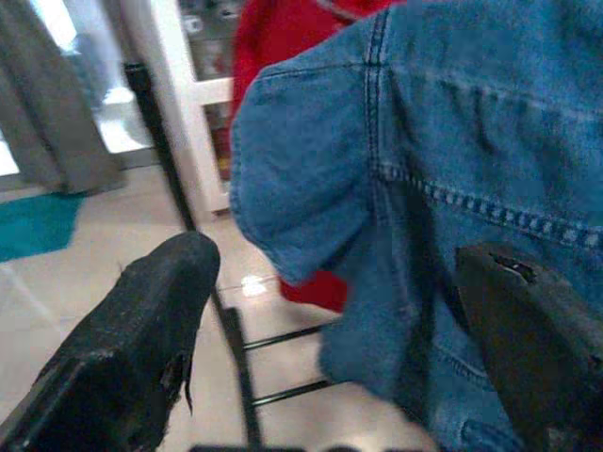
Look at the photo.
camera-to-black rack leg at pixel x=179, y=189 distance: 540 millimetres.
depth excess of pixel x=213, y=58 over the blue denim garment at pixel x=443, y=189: 798 millimetres.
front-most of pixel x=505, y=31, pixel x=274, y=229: Pixel x=505, y=31.
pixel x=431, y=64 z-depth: 218 millimetres.
